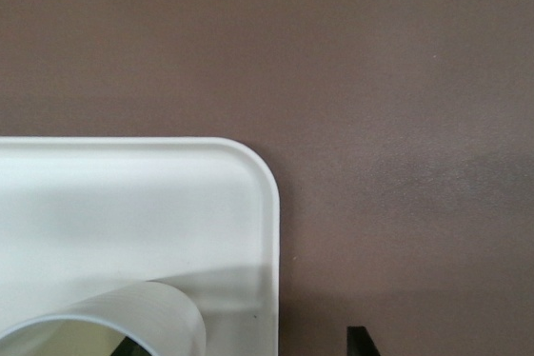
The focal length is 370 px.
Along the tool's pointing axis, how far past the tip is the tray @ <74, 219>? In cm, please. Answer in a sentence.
Moving straight along its axis, the tool tip reaches the level of the tray @ <74, 219> after 3.9 centimetres.
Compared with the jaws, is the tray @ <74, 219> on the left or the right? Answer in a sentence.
Relative to my fingers, the tray @ <74, 219> is on my left.
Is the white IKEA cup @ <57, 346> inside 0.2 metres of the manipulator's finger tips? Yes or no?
Yes.
